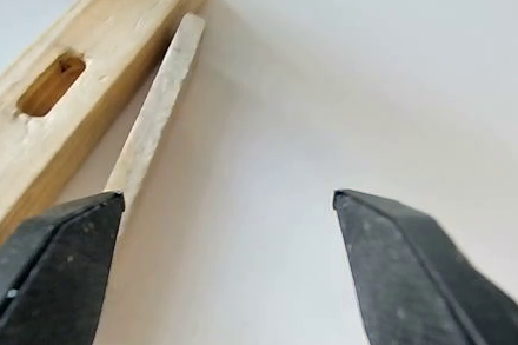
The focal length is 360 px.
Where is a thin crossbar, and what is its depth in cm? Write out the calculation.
Location: (152, 118)
Endpoints: (137, 116), (165, 128)
Span in pixels = √((165 − 137)² + (128 − 116)²) = 30 px
Real span ≈ 1.1 cm
Distance from the camera = focal length × real span / span in pixels = 360 × 1.1 / 30 = 13.2 cm
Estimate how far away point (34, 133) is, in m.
0.108
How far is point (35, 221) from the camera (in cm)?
7.2
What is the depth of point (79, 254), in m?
0.075
